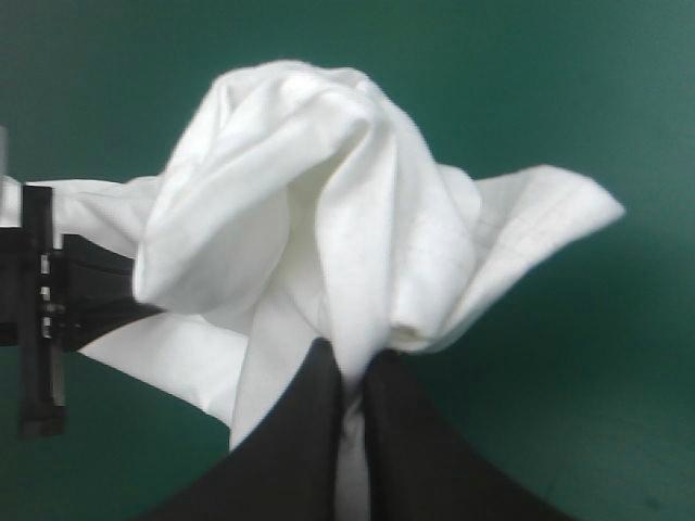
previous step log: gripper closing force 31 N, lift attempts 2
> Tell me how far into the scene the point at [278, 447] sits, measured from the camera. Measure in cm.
About 7.6 cm
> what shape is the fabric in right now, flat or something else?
It's bunched up and irregular, with loose folds and drooping flaps.
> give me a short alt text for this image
Bunched white fabric held up over a dark green surface by a wrist-camera gripper.
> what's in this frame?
A crumpled white cloth hangs in front of a dark green background, with black gripper parts at the left and bottom edges.
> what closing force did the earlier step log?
It logged a closing force of 31 N.
